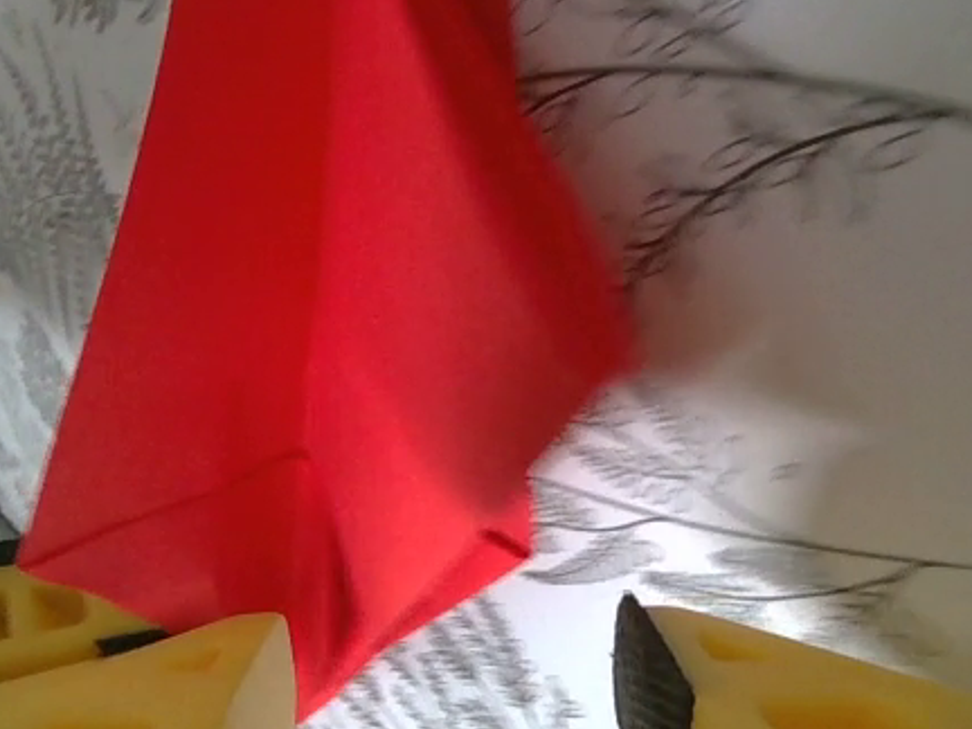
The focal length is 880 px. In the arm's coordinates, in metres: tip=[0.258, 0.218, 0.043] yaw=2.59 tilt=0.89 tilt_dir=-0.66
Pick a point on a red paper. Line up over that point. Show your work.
Red paper: at (356, 316)
Where the gripper would land: (653, 533)
Gap right in the picture: about -0.043 m
Gap up in the picture: about 0.022 m
Picture right, in the arm's axes = (cos(yaw), sin(yaw)) = (cos(2.59), sin(2.59)) = (-0.852, 0.524)
Picture up, in the arm's axes = (-sin(yaw), cos(yaw)) = (-0.524, -0.852)
Move = gap right * picture right + gap up * picture up = -0.043 * (-0.852, 0.524) + 0.022 * (-0.524, -0.852) = (0.025, -0.041) m
Goal = tip + move = (0.258, 0.218) + (0.025, -0.041) = (0.283, 0.177) m
Distance to move = sqrt(0.025^2 + (-0.041)^2) = 0.048 m
Lined up to begin with (within 0.02 m)? 0.048 >= 0.02, so no
